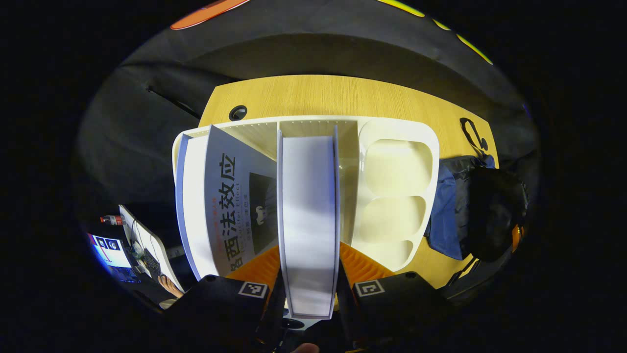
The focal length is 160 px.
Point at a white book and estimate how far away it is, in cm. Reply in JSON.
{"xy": [308, 206], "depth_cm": 9.8}
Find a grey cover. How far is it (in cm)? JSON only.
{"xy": [230, 206], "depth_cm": 11.4}
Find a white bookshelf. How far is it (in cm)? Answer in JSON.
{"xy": [397, 162], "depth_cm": 13.8}
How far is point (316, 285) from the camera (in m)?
0.090
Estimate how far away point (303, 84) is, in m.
0.332
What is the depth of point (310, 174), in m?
0.100
